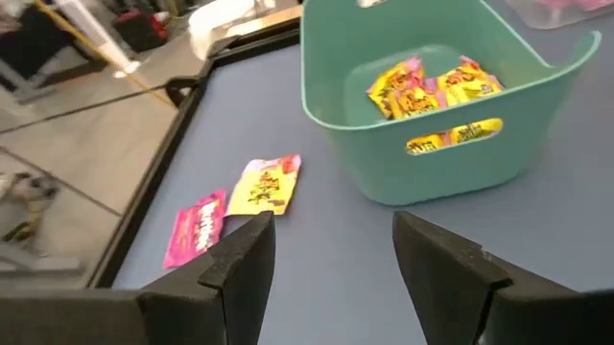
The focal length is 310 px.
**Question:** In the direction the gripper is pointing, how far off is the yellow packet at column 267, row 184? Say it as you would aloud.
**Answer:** twenty-three centimetres

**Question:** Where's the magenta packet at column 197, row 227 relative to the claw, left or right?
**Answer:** left

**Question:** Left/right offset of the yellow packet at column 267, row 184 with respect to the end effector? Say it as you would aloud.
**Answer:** six centimetres to the left

